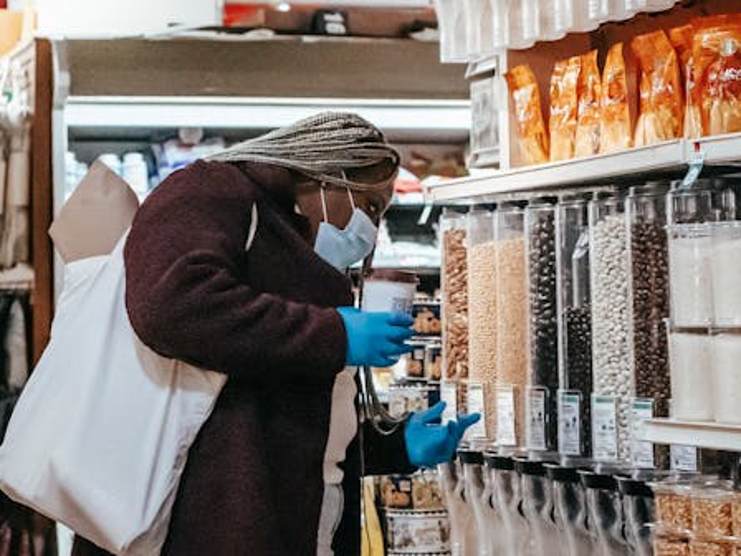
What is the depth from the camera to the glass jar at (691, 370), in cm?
264.1
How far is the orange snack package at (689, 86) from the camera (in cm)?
300.4
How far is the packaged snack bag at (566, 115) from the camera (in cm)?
341.4
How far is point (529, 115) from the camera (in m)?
3.543
